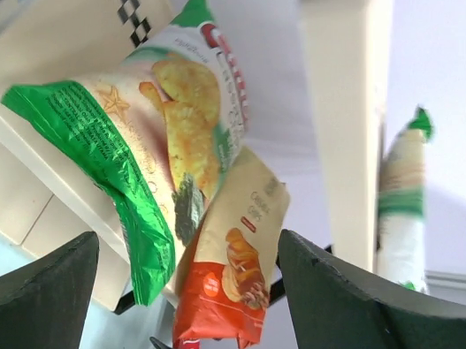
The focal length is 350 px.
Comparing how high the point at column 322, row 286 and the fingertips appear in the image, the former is lower.
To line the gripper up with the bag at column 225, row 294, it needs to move 4 cm right.
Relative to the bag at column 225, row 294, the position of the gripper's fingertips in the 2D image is higher.
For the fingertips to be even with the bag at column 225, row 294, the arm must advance 9 cm.
